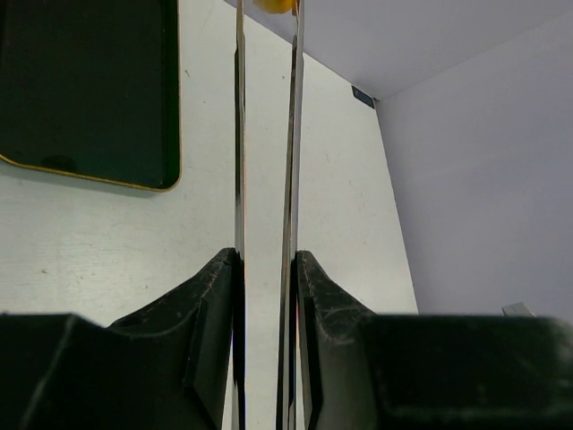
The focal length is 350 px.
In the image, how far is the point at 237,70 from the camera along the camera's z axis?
1.754ft

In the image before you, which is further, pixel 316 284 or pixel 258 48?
pixel 258 48

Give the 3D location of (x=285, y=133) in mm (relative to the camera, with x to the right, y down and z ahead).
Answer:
(9, -146, 609)

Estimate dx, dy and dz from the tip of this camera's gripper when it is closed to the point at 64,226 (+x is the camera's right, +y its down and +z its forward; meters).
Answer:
(-0.195, -0.009, 0.175)

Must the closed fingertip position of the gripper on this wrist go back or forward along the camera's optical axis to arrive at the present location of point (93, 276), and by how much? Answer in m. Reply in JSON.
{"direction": "forward", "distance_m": 0.183}

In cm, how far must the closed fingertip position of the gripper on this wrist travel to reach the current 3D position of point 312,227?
45.7

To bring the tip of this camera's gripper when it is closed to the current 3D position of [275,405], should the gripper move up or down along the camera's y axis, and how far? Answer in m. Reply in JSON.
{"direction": "down", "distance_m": 0.226}

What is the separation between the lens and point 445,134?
2.793ft

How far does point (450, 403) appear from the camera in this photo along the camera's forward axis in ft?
0.095

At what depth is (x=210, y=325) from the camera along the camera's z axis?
3.32 inches

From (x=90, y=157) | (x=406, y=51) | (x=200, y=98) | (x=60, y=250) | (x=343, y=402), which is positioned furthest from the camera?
(x=406, y=51)

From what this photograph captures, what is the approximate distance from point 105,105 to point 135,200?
0.107m

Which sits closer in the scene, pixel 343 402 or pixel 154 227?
pixel 343 402

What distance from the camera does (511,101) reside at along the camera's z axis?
0.761m

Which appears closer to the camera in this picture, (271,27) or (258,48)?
(258,48)

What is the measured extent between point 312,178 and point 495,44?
55.3cm

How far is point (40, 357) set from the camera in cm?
3.2

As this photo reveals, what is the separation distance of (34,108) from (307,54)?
557mm

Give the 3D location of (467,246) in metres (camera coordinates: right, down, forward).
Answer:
(0.432, 0.065, 0.802)

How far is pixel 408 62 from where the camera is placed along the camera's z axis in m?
0.811

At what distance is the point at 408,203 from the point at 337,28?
1.493 ft

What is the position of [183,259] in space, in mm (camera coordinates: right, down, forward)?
(-111, 48, 408)

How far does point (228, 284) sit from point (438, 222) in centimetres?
83.7

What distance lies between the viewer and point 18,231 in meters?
0.297

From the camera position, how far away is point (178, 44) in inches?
18.08

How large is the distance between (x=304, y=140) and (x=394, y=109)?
0.426 meters

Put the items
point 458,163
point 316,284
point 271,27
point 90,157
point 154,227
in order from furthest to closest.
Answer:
point 458,163
point 271,27
point 154,227
point 90,157
point 316,284
